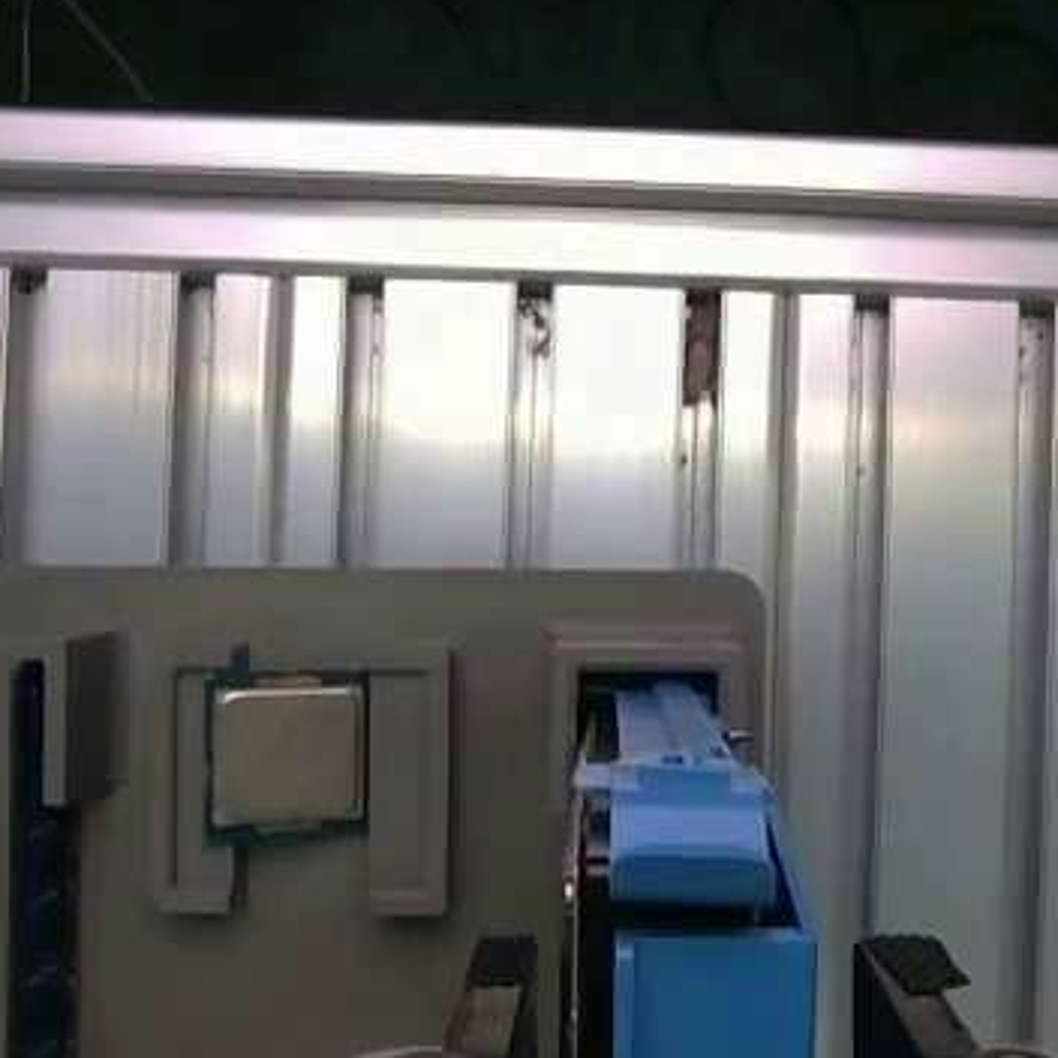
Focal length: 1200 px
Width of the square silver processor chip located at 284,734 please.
1.2 inches
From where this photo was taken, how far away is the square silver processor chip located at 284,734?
The camera is 10.3 inches from the square silver processor chip located at 284,734.
